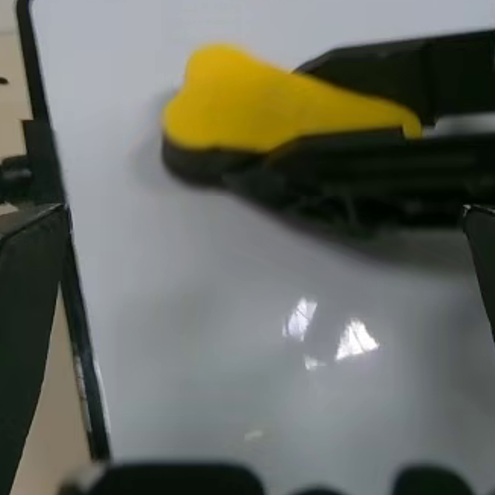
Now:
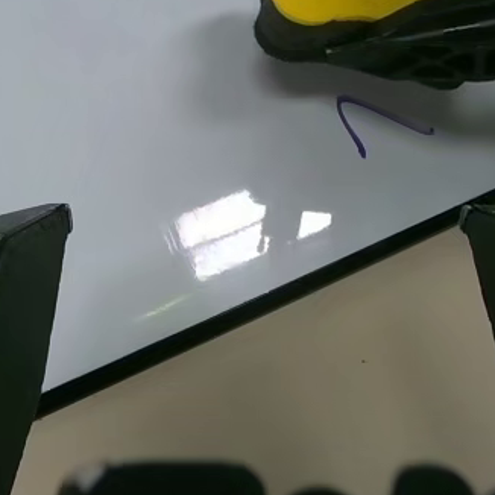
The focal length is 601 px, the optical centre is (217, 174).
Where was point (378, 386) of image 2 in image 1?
out of view
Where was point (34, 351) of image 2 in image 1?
on the gripper
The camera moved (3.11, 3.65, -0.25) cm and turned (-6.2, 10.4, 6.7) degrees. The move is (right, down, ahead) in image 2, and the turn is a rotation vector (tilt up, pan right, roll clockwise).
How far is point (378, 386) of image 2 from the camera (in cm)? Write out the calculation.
In image 1: out of view, so can't triangulate
Estimated depth ≈ 18.0 cm
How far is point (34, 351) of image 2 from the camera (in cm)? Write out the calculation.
In image 1: it moves with the camera, so can't triangulate
Estimated depth ≈ 8.3 cm
